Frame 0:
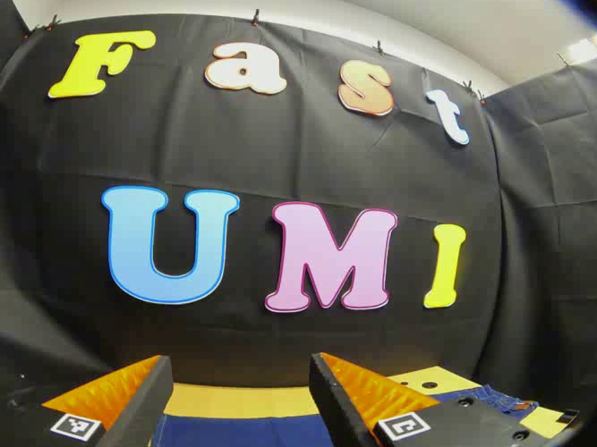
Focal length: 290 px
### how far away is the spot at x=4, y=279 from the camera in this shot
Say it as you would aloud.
Seventeen inches.

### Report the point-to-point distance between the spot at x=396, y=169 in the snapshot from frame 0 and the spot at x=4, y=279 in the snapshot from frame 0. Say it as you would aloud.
Forty-seven inches.

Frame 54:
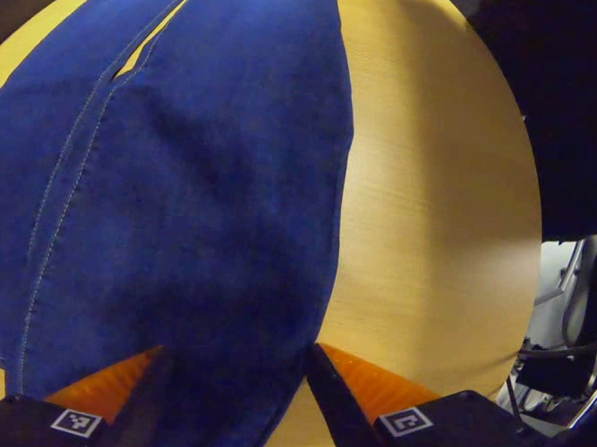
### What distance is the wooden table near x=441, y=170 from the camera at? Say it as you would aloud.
Eight inches.

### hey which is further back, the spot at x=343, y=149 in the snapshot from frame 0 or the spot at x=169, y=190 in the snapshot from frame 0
The spot at x=343, y=149 in the snapshot from frame 0.

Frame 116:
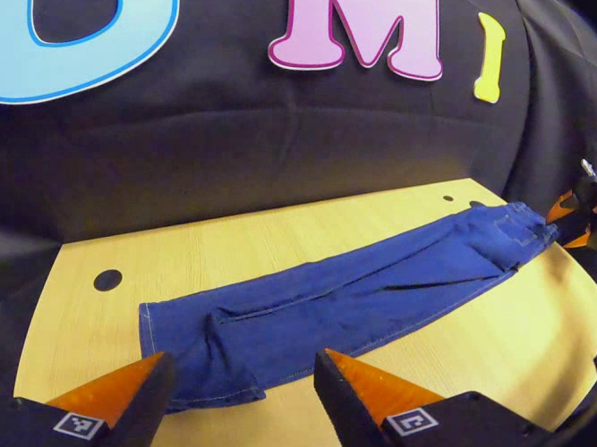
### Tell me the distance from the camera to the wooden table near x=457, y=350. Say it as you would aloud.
Thirteen inches.

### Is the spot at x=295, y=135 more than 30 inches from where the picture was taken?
No.

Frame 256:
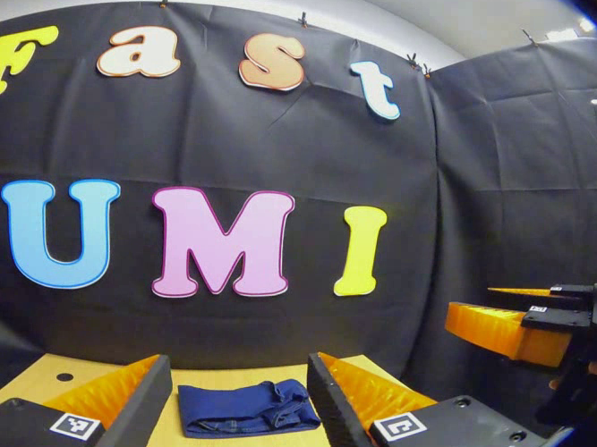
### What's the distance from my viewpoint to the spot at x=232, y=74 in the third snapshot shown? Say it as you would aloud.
Twelve inches.

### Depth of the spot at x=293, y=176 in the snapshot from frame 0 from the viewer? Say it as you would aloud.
Twenty-nine inches.

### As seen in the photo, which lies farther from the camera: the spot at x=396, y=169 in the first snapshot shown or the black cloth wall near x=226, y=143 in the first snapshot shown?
The spot at x=396, y=169 in the first snapshot shown.

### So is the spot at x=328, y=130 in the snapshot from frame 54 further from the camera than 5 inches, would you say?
Yes.

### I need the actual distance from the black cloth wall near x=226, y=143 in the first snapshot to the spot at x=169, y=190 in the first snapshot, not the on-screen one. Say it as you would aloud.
Eight inches.

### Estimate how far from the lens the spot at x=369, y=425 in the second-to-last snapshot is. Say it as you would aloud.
Three inches.

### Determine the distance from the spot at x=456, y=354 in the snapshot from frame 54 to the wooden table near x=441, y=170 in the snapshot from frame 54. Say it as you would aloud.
Six inches.

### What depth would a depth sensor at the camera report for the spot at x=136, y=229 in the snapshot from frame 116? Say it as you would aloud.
Eighteen inches.

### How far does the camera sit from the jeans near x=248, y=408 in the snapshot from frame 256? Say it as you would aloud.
Twenty-two inches.

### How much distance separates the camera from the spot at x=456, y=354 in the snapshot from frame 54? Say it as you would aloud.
Seven inches.

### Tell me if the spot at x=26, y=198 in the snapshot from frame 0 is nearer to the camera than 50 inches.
Yes.

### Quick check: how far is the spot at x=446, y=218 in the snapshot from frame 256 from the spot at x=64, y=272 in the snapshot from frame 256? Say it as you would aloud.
Forty-seven inches.

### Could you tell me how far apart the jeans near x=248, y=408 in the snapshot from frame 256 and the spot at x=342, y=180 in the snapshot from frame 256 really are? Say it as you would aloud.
Twenty-nine inches.

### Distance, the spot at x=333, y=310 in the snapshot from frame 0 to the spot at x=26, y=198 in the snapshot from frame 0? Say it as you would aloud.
Thirty-seven inches.

